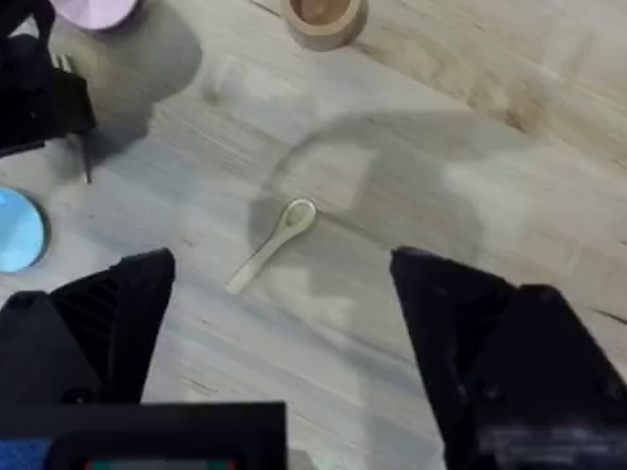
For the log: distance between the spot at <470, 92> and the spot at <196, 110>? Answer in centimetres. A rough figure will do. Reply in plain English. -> The 3D distance between the spot at <470, 92> and the spot at <196, 110> comes to 23 centimetres.
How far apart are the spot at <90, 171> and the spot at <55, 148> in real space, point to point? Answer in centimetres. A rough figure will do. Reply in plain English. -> Between the spot at <90, 171> and the spot at <55, 148>, the distance is 4 centimetres.
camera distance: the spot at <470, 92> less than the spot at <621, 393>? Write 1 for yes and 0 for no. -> 0
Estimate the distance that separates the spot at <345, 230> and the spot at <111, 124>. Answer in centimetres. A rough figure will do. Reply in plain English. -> The spot at <111, 124> lies at a distance from the spot at <345, 230> of about 23 centimetres.
